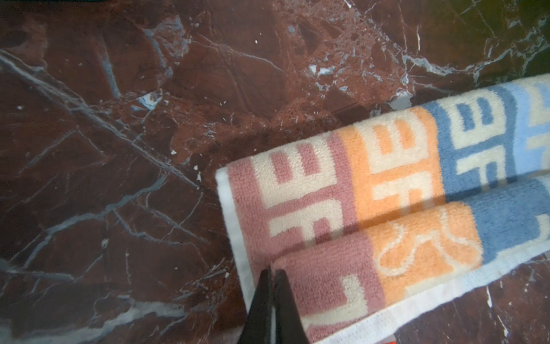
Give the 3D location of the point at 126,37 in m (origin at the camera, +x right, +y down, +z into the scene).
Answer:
(-0.091, -0.077, 0.119)

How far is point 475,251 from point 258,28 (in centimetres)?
18.3

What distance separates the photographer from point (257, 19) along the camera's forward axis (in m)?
0.134

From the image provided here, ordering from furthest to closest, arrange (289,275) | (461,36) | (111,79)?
(461,36)
(111,79)
(289,275)

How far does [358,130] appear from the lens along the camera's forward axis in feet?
0.359

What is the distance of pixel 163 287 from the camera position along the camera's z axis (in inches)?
4.25

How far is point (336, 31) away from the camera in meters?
0.143

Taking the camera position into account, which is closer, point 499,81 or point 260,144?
point 260,144

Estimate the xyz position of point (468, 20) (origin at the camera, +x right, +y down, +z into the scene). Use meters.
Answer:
(0.165, -0.120, 0.164)

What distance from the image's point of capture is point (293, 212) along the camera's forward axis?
102 millimetres

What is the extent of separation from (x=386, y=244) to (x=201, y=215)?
10.3 centimetres

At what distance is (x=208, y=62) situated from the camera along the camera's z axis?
0.125 meters

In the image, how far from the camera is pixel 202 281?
11.1 centimetres

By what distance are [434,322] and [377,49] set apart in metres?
0.185

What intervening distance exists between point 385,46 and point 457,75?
0.066 meters

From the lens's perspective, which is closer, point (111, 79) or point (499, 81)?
point (111, 79)

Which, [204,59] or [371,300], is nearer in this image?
[371,300]

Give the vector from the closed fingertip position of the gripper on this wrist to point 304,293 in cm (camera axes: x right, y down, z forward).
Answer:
(1.6, 0.5, 0.0)

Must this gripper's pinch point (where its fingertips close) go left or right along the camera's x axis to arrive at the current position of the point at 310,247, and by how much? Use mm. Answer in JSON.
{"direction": "right", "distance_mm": 20}

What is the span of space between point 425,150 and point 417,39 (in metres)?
0.096

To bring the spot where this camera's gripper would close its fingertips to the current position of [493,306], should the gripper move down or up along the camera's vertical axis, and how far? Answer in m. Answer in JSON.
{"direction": "down", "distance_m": 0.039}

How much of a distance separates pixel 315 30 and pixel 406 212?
0.130 meters

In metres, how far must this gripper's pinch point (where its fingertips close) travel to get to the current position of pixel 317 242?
0.030

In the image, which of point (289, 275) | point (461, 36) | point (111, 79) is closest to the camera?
point (289, 275)

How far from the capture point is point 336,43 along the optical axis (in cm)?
14.1

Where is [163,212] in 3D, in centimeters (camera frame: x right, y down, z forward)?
(-6.4, 2.2, 11.2)

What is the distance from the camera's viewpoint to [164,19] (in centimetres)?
12.4
